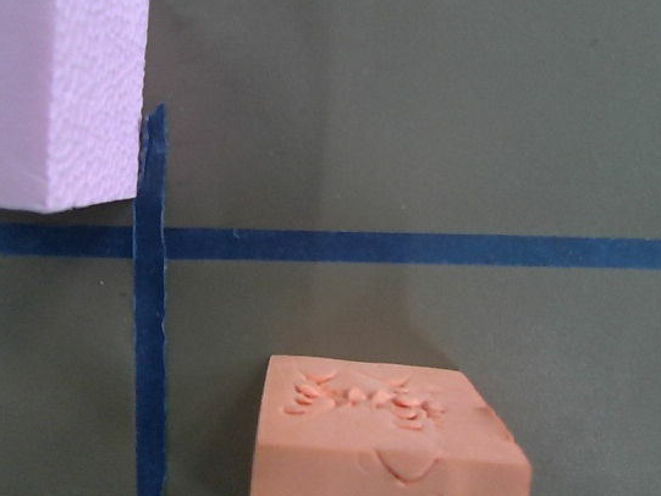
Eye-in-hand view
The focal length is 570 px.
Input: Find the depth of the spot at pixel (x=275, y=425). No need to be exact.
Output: 0.13 metres, roughly.
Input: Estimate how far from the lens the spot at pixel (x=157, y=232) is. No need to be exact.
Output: Approximately 0.17 metres.
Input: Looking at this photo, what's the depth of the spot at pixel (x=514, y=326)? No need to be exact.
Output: Maybe 0.18 metres.
